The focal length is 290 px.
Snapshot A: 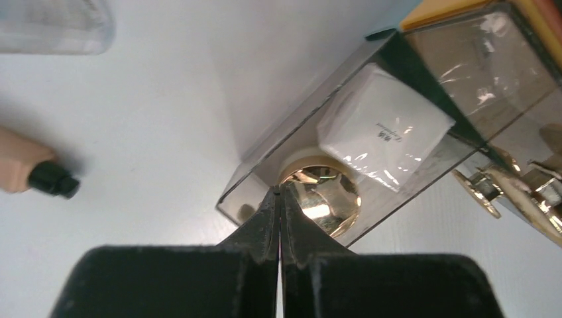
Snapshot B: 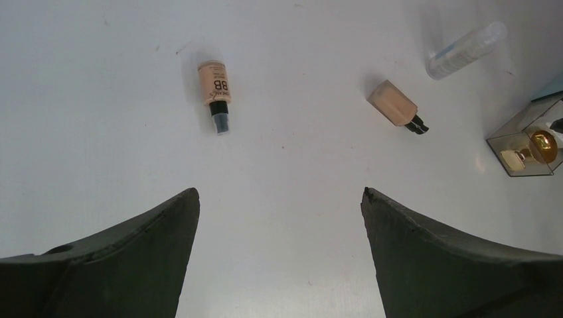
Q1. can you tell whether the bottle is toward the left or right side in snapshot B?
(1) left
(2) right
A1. (2) right

